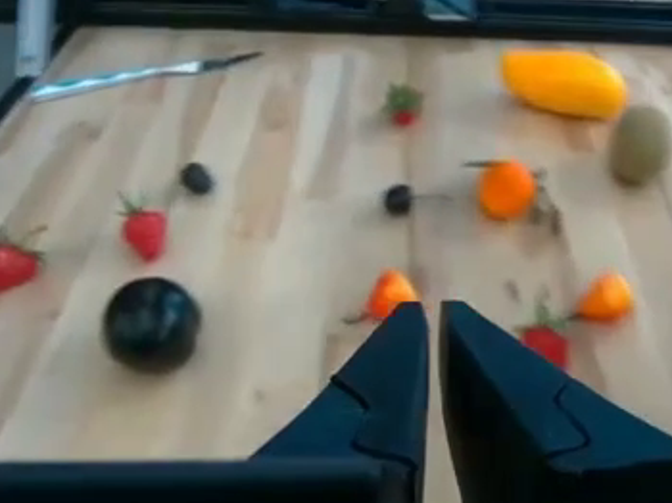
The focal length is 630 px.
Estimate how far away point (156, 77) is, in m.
0.629
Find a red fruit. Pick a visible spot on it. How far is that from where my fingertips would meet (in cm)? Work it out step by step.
Where the fingertips would meet: pixel (445, 336), depth ≈ 10.9 cm
Red fruit: pixel (143, 221), depth ≈ 44.4 cm
Forward = object depth - fingertip depth = 44.4 - 10.9 = 33.5 cm
Right of the fingertips ≈ -18.2 cm
Down from the fingertips ≈ -2.4 cm
Distance = sqrt(forward^2 + right^2 + down^2) = sqrt(33.5^2 + (-18.2)^2 + (-2.4)^2) = 38.2 cm
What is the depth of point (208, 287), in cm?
43.5
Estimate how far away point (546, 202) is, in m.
0.505
